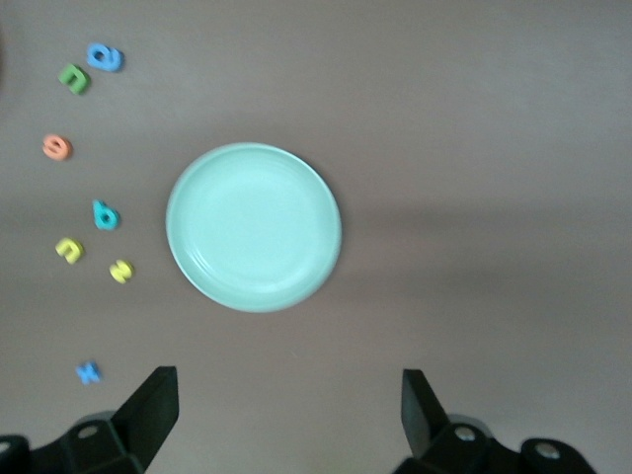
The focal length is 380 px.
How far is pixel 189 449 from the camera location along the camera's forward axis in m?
0.557

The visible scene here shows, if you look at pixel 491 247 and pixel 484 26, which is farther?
pixel 491 247

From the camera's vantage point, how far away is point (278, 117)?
433 mm

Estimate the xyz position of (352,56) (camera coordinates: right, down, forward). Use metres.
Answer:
(0.037, -0.199, 0.417)

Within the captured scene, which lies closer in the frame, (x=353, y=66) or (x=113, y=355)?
(x=353, y=66)

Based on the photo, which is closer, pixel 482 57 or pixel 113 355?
pixel 482 57

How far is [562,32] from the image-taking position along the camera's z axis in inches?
16.27

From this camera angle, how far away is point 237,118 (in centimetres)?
43.3

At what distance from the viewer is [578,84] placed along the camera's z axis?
42.7 centimetres

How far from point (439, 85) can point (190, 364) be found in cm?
47.2

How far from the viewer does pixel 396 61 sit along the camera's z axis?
1.375 feet

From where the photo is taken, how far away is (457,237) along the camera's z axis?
47.3 cm

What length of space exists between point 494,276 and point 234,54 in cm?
41.0

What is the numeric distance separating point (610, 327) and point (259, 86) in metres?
0.547

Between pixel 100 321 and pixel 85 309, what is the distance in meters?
0.024

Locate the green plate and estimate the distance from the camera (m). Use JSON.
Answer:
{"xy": [254, 227], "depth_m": 0.462}

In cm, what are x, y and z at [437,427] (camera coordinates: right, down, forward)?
(3.5, 5.6, 11.3)

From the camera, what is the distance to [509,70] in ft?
1.388
